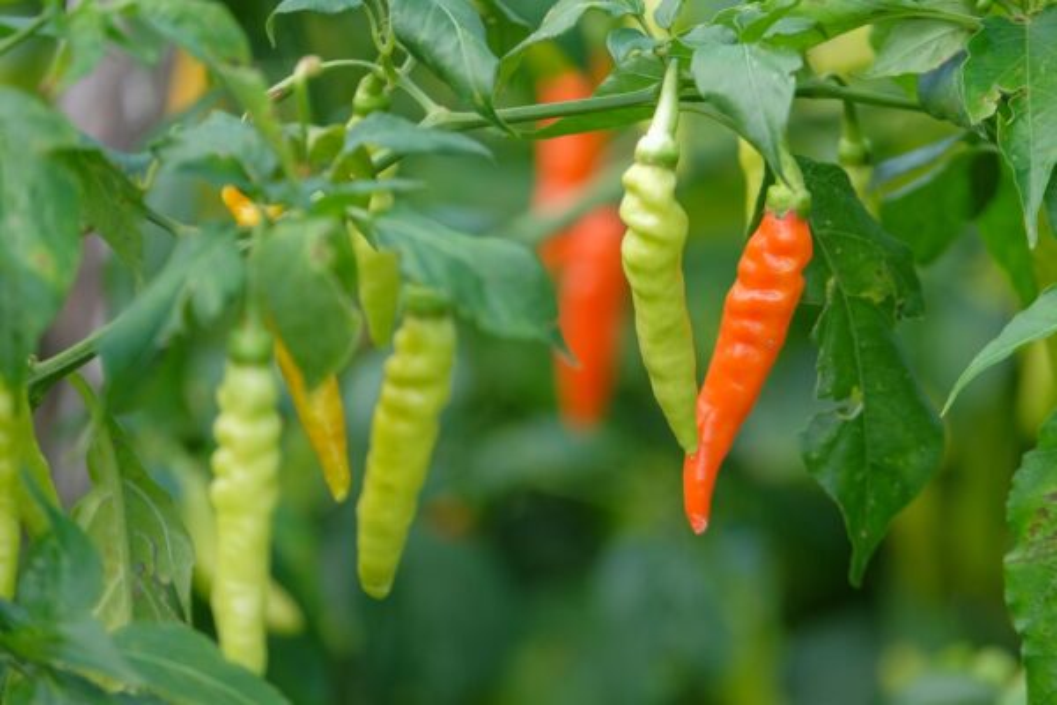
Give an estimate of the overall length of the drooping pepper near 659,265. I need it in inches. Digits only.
2.7

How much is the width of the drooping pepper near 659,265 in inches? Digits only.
0.4

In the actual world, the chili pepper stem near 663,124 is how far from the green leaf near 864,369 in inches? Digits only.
3.7

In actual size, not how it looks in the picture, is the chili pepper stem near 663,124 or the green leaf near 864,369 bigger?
green leaf

